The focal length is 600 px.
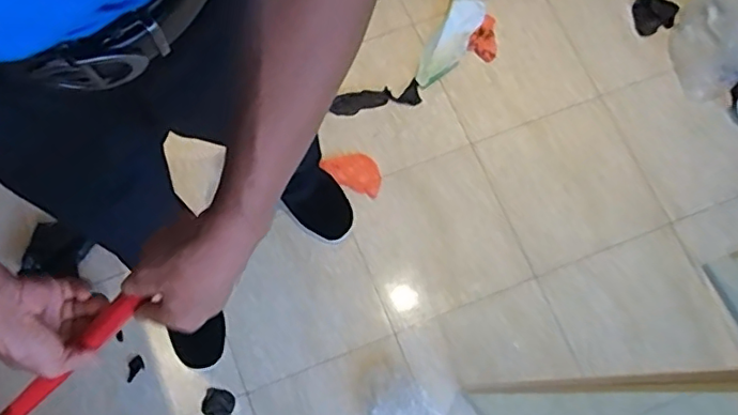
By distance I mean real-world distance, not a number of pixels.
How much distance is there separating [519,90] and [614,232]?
0.341 metres

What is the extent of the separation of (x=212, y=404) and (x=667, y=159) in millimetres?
972

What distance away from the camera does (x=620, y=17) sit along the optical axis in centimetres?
131.2

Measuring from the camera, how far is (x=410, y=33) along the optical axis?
130.4cm

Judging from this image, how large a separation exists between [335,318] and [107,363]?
16.58 inches

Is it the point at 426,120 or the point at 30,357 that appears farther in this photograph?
the point at 426,120

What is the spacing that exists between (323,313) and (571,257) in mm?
477

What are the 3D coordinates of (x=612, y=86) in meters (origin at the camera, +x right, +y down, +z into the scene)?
(0.482, -0.240, 1.265)

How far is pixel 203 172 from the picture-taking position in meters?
1.198

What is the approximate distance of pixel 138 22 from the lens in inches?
13.54

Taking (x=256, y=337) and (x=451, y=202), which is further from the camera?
(x=451, y=202)

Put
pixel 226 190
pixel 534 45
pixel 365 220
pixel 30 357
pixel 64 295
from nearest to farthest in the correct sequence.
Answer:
pixel 226 190 → pixel 30 357 → pixel 64 295 → pixel 365 220 → pixel 534 45

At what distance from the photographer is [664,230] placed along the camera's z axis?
1.175m

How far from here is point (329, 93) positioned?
0.335 m

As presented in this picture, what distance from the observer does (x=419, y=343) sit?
1.097 m

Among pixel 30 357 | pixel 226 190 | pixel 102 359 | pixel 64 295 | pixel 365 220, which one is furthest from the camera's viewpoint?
pixel 365 220

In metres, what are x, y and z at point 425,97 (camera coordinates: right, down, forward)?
(0.112, -0.222, 1.255)

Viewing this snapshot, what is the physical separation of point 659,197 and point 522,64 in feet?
1.225

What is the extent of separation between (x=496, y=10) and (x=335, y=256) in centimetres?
63.8

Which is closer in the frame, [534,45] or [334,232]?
[334,232]

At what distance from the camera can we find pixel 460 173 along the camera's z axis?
121.1 centimetres

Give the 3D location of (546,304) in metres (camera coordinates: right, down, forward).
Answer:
(0.321, 0.178, 1.124)

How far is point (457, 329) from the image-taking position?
3.641 feet
